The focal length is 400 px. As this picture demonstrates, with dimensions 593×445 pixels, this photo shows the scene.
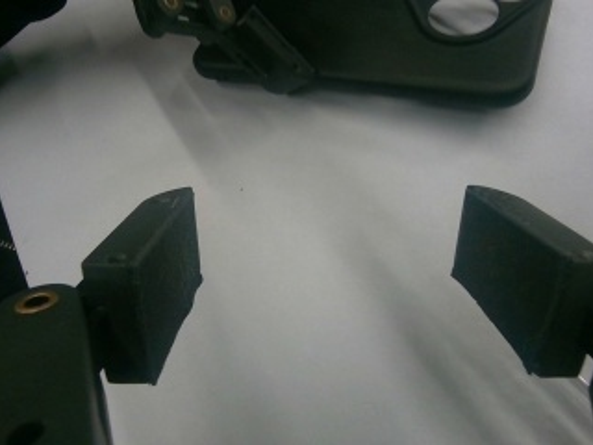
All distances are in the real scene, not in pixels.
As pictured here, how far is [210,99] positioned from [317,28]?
68mm

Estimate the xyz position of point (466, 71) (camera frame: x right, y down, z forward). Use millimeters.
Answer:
(73, -65, 173)

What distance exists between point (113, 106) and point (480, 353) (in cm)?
23.1

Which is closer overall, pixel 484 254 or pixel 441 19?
pixel 484 254

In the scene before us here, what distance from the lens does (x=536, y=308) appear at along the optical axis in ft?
0.256

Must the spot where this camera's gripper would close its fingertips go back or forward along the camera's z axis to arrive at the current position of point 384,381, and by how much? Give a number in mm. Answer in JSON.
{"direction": "forward", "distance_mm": 29}

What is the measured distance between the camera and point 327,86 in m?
0.205

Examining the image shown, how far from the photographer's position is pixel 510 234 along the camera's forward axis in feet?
0.279

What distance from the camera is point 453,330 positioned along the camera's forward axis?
143 mm

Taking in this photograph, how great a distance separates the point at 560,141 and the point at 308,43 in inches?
4.84

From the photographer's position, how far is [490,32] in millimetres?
177

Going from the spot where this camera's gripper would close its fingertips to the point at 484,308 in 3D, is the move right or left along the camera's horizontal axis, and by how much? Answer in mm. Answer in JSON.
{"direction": "right", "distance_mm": 36}

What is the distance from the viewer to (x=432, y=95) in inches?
7.26

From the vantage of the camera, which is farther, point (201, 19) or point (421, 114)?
point (421, 114)

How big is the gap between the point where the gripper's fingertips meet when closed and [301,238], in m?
0.061

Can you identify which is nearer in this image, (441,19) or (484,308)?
(484,308)

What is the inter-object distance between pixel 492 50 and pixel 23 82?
292 mm

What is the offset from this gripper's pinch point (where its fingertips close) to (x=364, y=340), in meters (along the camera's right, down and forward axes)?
(0.015, 0.037, 0.037)

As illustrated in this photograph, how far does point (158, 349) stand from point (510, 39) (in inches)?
7.32

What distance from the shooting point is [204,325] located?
0.168 m

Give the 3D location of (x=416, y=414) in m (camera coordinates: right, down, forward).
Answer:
(0.040, 0.065, 0.135)

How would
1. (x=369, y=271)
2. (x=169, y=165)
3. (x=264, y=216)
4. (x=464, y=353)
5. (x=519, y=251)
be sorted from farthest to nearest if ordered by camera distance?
(x=169, y=165) → (x=264, y=216) → (x=369, y=271) → (x=464, y=353) → (x=519, y=251)

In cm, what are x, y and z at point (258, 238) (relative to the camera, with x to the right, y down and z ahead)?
(-1.7, 0.7, 17.9)

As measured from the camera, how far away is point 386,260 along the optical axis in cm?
16.0

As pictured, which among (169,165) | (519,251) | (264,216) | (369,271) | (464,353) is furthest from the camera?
(169,165)

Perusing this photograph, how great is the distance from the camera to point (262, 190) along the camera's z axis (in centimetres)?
18.9

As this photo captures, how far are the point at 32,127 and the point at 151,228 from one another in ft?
0.745
